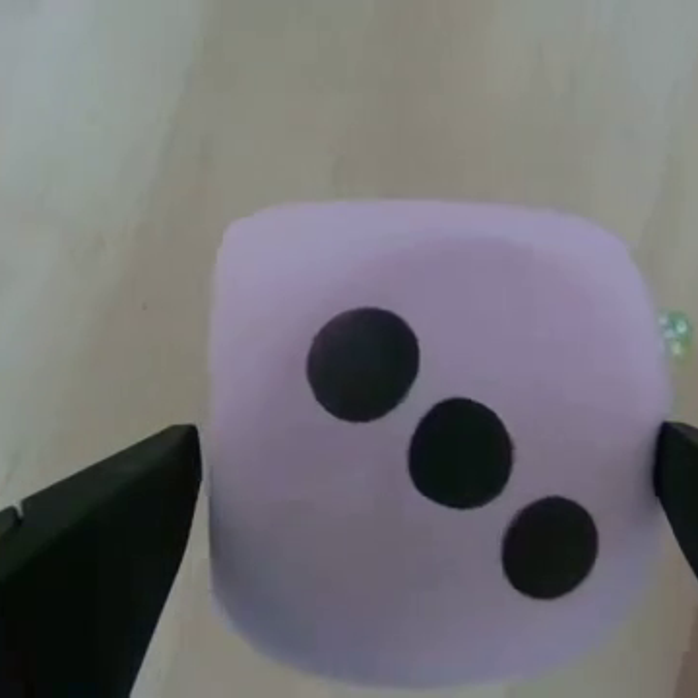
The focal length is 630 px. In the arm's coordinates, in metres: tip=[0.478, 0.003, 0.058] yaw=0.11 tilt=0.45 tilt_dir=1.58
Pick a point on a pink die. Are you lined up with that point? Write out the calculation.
Pink die: pixel (425, 466)
Spot straight below the gripper: (436, 451)
Gap right in the picture ~ -0.002 m
Gap up in the picture ~ -0.003 m
Picture right, in the arm's axes = (cos(yaw), sin(yaw)) = (cos(0.11), sin(0.11)) = (0.994, 0.110)
Picture up, in the arm's axes = (-sin(yaw), cos(yaw)) = (-0.110, 0.994)
Move = gap right * picture right + gap up * picture up = -0.002 * (0.994, 0.110) + (-0.003) * (-0.110, 0.994) = (-0.002, -0.003) m
Target = tip + move = (0.478, 0.003) + (-0.002, -0.003) = (0.476, 0.000) m
Length of the move = sqrt((-0.002)**2 + (-0.003)**2) = 0.004 m
Lined up (within 0.02 m)? 0.004 < 0.02, so yes
